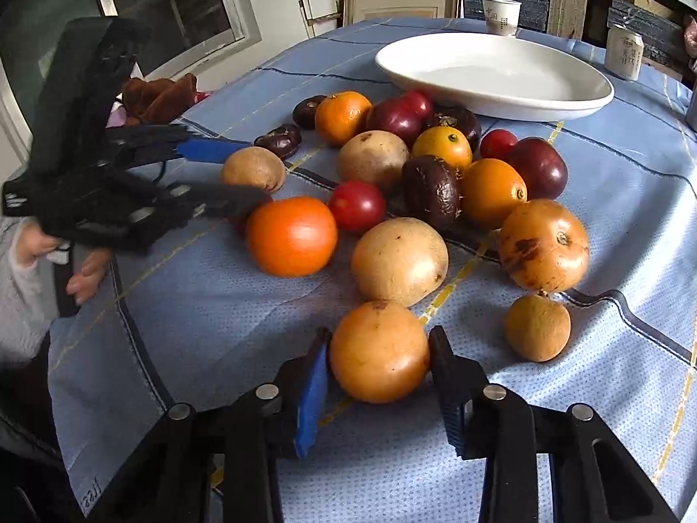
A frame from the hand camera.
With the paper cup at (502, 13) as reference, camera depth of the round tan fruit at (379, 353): closer.
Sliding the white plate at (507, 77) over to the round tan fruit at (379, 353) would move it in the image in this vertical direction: down.
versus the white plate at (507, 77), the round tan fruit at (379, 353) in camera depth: closer
